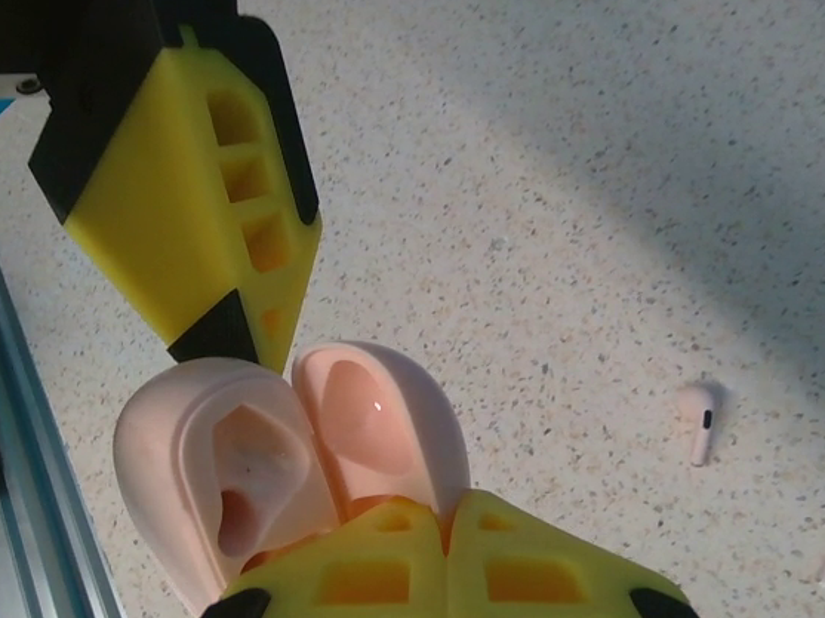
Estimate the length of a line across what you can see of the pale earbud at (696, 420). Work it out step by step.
Physical size ≈ 3.3 cm
Endpoints: (696, 384), (696, 466)
Apparent size = 466 - 384 = 82 px
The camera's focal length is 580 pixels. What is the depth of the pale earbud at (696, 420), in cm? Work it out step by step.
Depth = focal length · physical size / apparent size = 580 · 3.3 / 82 = 23.3 cm
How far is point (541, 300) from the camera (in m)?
0.288
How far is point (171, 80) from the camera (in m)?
0.094
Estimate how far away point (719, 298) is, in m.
0.259
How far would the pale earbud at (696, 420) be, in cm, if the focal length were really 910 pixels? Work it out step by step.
Depth = focal length · physical size / apparent size = 910 · 3.3 / 82 = 36.6 cm
